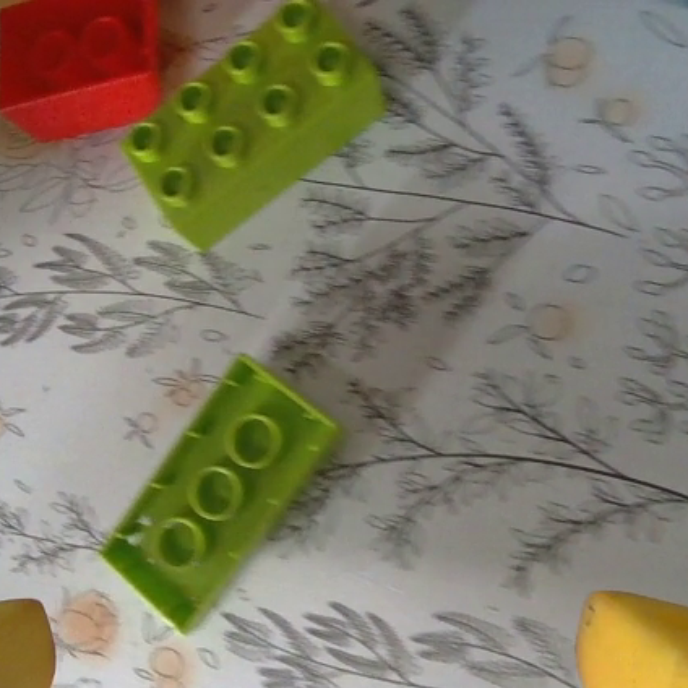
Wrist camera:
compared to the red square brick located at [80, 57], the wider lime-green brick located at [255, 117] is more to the right in this shot.
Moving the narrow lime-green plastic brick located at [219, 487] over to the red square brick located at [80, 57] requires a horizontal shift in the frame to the left.
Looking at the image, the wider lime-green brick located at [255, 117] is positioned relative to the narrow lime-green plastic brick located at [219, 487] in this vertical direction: up.
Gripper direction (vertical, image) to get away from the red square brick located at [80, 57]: down.
